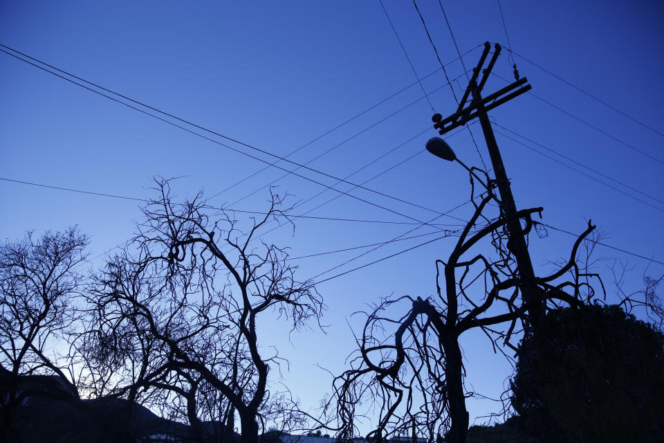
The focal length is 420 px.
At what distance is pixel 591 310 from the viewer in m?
4.00

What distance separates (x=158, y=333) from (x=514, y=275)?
6.02m

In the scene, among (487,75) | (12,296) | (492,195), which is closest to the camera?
(492,195)

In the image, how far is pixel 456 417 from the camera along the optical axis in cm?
355

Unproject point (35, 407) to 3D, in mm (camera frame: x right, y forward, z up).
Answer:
(-7922, 11180, -4964)

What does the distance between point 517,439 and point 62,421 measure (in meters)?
10.6

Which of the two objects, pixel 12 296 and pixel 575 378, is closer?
pixel 575 378

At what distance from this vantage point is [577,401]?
293 centimetres

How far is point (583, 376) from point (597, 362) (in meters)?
0.21

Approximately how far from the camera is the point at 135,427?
7910 mm

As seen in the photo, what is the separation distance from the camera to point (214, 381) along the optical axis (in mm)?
7066

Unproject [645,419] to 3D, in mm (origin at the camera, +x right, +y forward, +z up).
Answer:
(1972, 2629, -1241)

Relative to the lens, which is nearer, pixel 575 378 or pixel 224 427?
pixel 575 378

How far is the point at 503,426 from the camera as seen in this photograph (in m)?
3.34

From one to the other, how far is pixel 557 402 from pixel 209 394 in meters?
6.74

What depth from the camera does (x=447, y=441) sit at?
11.6 feet

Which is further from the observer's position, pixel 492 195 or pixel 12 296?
pixel 12 296

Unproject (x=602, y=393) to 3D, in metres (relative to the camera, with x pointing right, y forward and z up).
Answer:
(1.89, 2.92, -1.20)

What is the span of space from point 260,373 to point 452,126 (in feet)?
17.5

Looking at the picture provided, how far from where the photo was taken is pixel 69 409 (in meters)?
12.9

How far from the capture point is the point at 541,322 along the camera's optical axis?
3562 millimetres

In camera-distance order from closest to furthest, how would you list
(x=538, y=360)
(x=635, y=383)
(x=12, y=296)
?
(x=635, y=383), (x=538, y=360), (x=12, y=296)

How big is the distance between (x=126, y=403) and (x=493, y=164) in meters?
7.25
